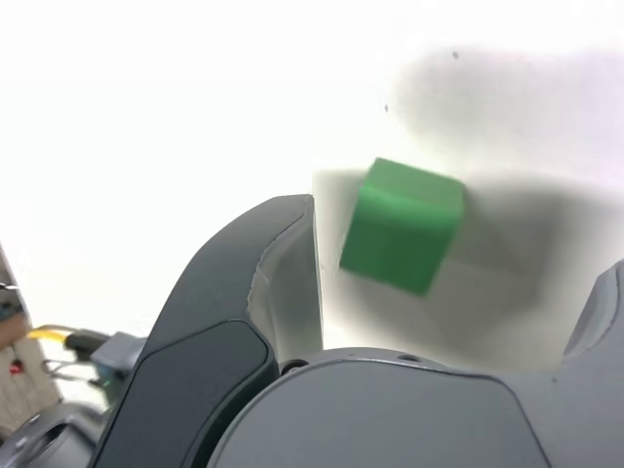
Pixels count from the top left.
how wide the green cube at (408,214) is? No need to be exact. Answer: approx. 0.04 metres
